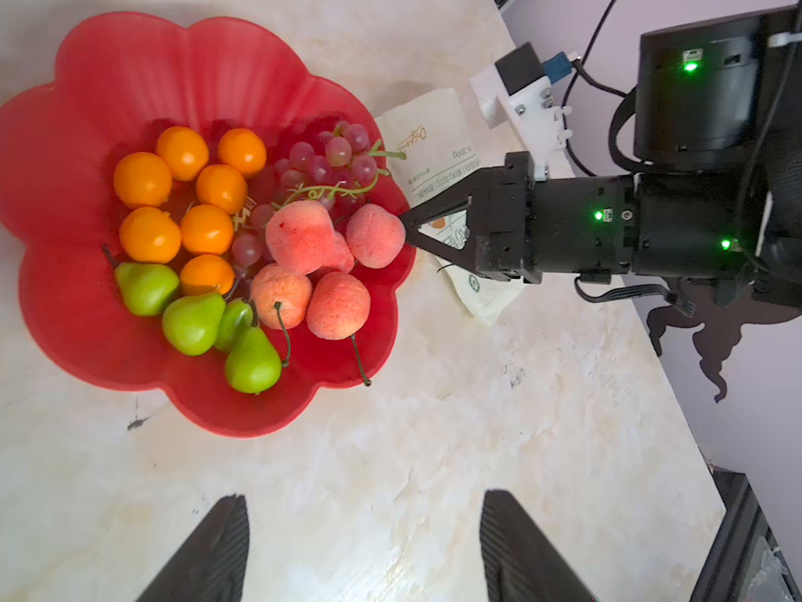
[request] Checking: how far is the fruit bowl from my camera right now (m)? Leave out the unit.
[reply] 0.246
[request] How broad is the peach (m)? Leave out the unit.
[reply] 0.041
[request] Distance of the fruit bowl at pixel (87, 109) relative to the peach at pixel (376, 236) (m)? Leave out the unit.
[reply] 0.186
